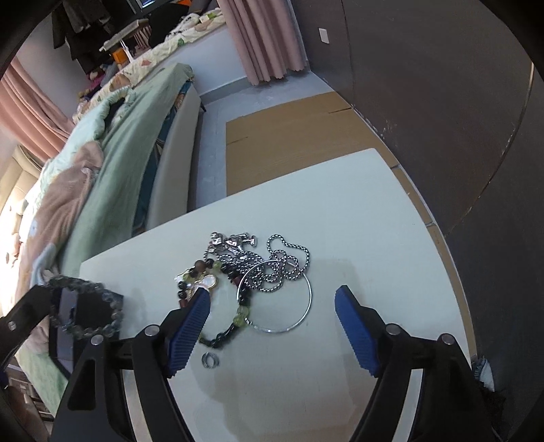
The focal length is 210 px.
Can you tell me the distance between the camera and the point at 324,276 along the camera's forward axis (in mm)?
138

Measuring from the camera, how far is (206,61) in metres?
1.045

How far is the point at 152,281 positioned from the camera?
0.589ft

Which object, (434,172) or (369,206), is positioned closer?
(369,206)

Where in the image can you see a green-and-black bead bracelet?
(235, 321)

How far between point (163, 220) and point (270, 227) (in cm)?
48.7

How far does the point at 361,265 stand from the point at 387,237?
29 mm

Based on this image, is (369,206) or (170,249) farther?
(170,249)

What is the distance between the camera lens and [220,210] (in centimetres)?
19.1

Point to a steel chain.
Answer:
[279,269]

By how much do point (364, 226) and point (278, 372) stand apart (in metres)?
0.120

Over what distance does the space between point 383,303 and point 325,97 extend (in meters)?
1.218

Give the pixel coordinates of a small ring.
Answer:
(210, 360)

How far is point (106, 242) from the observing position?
1.056 feet

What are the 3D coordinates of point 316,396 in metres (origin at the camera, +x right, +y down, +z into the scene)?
(0.029, 0.106, 0.102)

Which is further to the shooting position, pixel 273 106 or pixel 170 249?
pixel 273 106

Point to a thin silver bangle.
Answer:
(308, 306)

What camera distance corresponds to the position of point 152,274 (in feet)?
0.601

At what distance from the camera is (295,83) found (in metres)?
1.153

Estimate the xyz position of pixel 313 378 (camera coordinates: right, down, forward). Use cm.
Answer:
(2.7, 9.4, 10.9)

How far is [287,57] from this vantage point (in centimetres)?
106.2
